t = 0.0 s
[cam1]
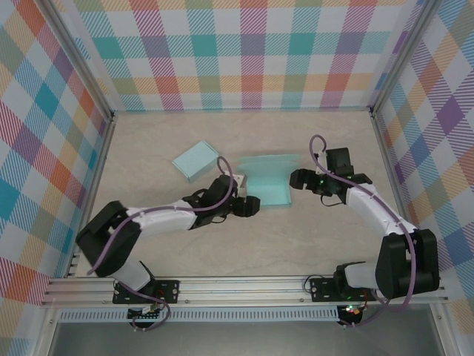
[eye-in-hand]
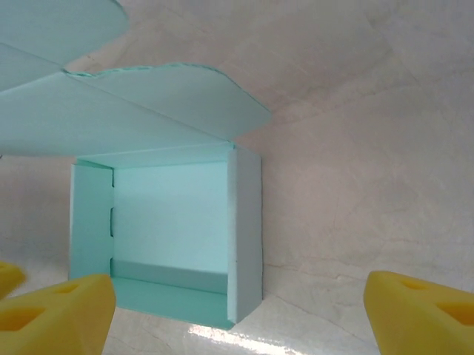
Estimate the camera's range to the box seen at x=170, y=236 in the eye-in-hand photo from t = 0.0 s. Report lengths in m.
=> around 0.24 metres
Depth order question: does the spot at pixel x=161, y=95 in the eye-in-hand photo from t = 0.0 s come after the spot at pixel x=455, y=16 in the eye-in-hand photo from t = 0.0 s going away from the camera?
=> no
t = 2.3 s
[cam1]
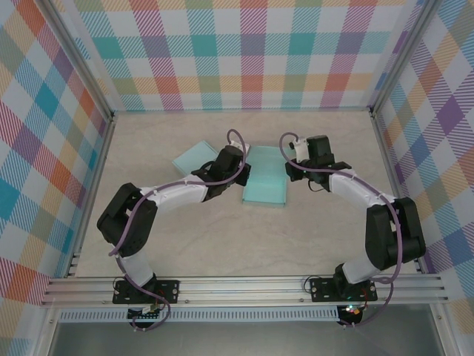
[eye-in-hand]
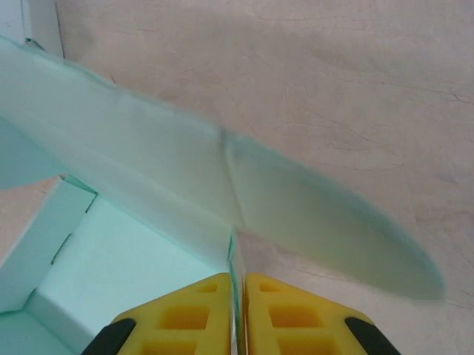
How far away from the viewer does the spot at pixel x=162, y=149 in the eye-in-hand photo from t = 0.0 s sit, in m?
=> around 0.19 metres
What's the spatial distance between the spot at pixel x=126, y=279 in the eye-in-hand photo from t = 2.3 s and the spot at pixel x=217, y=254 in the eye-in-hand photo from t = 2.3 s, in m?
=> around 0.07 metres
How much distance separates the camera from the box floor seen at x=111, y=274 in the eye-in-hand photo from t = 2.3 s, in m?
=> around 0.21 metres
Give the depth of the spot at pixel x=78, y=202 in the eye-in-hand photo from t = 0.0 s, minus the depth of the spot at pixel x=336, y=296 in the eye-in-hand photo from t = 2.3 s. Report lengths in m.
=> 0.06 metres
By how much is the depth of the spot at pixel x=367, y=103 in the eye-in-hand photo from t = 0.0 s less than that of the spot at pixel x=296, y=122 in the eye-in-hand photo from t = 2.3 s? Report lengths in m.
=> 0.04 metres
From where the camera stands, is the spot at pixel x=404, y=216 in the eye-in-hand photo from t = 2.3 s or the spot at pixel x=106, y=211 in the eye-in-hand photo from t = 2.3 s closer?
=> the spot at pixel x=404, y=216 in the eye-in-hand photo from t = 2.3 s
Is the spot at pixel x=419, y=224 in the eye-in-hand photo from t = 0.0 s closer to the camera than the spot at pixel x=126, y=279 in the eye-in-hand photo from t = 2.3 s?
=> yes
